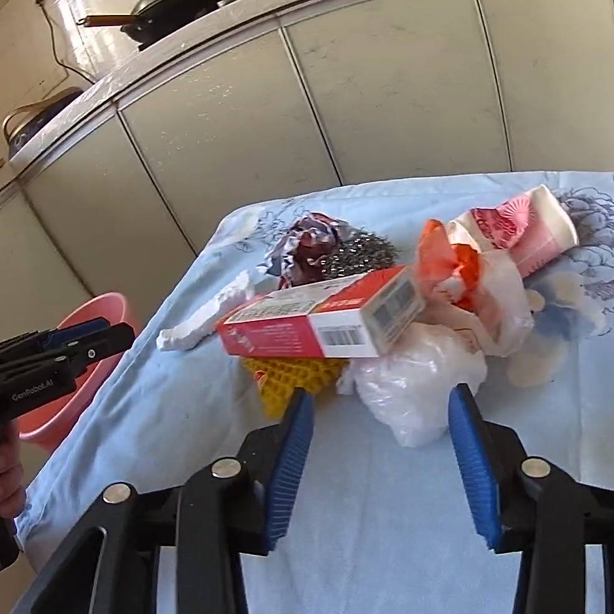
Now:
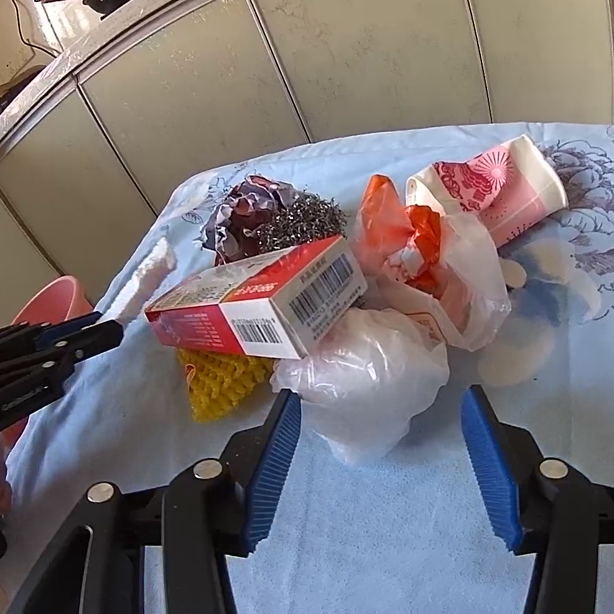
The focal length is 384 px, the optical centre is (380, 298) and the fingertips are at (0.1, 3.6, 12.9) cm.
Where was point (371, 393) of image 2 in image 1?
[433, 385]
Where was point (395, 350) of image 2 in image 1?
[450, 352]
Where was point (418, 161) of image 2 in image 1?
[453, 205]
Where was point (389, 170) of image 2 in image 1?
[428, 212]
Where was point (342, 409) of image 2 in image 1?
[409, 398]
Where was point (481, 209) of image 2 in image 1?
[508, 247]
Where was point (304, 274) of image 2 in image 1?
[383, 292]
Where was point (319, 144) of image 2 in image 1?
[361, 185]
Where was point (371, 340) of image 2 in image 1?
[431, 344]
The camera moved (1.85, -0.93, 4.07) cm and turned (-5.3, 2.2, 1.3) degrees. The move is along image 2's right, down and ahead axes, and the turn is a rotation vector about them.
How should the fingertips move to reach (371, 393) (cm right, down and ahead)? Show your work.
Same point in image 1: (433, 385)
Lens distortion: small
With the camera's turn undone = (433, 385) rotated by (5.3, -2.2, -1.3) degrees = (419, 347)
Shift in x = 419 − 371 = 48 px
Pixels from centre = 419 − 380 = 39 px
Depth = (focal length × move right − pixels from centre × move ahead) ÷ shift = (384 × 1.85 − 39 × 4.07) ÷ 48 = (710.4 − 158.73) ÷ 48 = 551.67 ÷ 48 = 11.5 cm
Right of the camera = (x − centre x) × depth ÷ focal length = (371 − 380) × 11.5 ÷ 384 = -0.3 cm
Down from the camera = (y − centre y) × depth ÷ focal length = (393 − 298) × 11.5 ÷ 384 = 2.8 cm
Offset = (right, down, depth) − fingertips = (-0.3, 2.8, 11.5) − (0.1, 3.6, 12.9) = (-0.4, -0.8, -1.4) cm
Between the fingers? maybe
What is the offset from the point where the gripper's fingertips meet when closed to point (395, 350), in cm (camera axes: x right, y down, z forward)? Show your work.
Same point in image 1: (450, 352)
Lens distortion: small
With the camera's turn undone = (450, 352) rotated by (5.3, -2.2, -1.3) degrees = (435, 315)
Shift in x = 435 − 395 = 40 px
Pixels from centre = 435 − 380 = 55 px
Depth = (focal length × move right − pixels from centre × move ahead) ÷ shift = (384 × 1.85 − 55 × 4.07) ÷ 40 = (710.4 − 223.85) ÷ 40 = 486.55 ÷ 40 = 12.2 cm
Right of the camera = (x − centre x) × depth ÷ focal length = (395 − 380) × 12.2 ÷ 384 = 0.5 cm
Down from the camera = (y − centre y) × depth ÷ focal length = (350 − 298) × 12.2 ÷ 384 = 1.7 cm
Offset = (right, down, depth) − fingertips = (0.5, 1.7, 12.2) − (0.1, 3.6, 12.9) = (0.4, -1.9, -0.7) cm
Between the fingers? no
